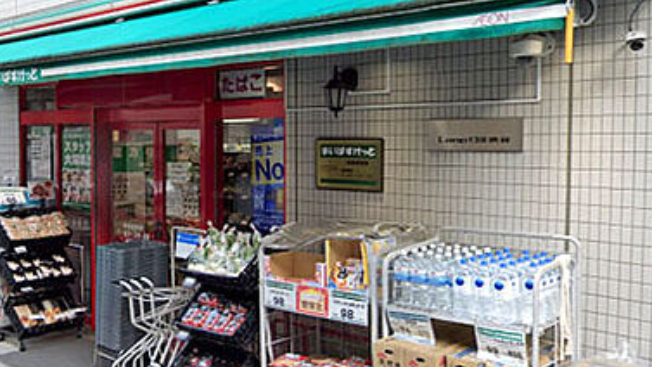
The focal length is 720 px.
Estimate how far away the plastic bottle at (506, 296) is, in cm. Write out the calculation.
Opposite edges: (505, 259), (506, 324)
Physical size ≈ 39.8 cm
Size in pixels = √((506 − 505)² + (324 − 259)²) = 65 px
Depth = focal length × physical size / size in pixels = 720 × 39.8 / 65 = 440.9 cm
